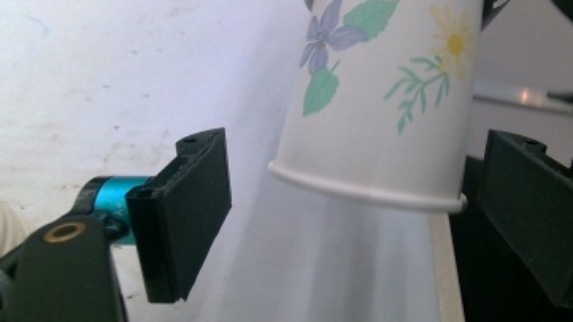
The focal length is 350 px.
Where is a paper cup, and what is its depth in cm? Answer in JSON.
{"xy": [373, 141], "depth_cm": 9.0}
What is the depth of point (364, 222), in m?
0.19
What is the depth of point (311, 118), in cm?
9.7
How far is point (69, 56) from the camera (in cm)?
26.6
